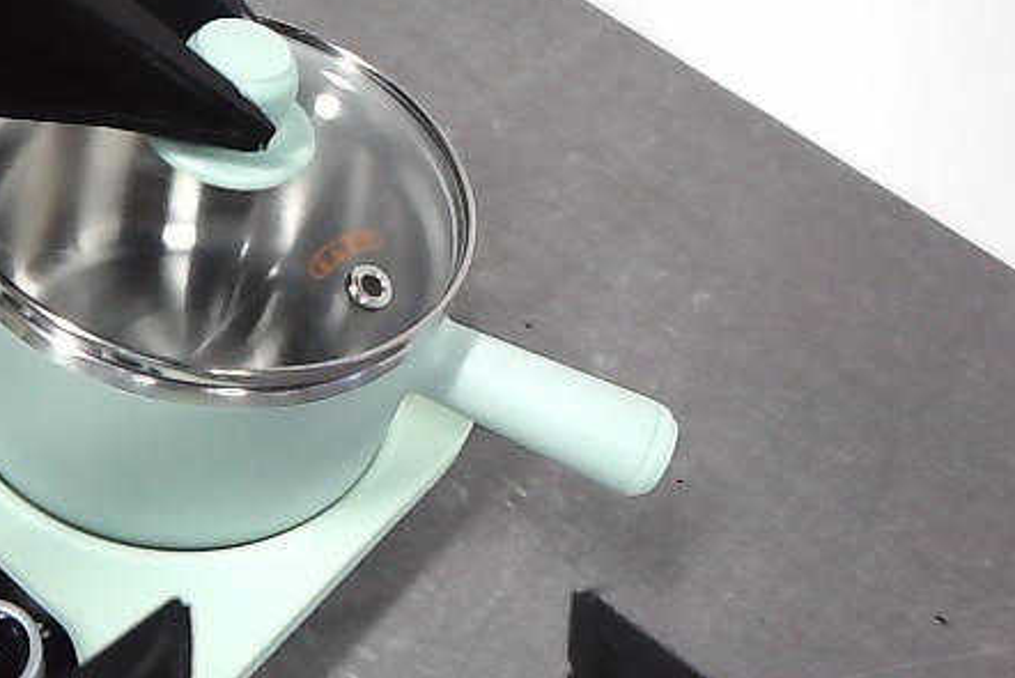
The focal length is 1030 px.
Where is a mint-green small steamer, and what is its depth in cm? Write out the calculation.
Position in the image: (194, 329)
Endpoints: (267, 27), (327, 503)
Apparent span = √((327 - 267)² + (503 - 27)²) = 480 px
Physical span ≈ 14.8 cm
Depth = focal length × physical span / apparent span = 1030 × 14.8 / 480 = 31.8 cm
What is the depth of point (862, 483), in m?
0.501
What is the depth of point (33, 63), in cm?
25.3
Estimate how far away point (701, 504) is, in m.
0.468
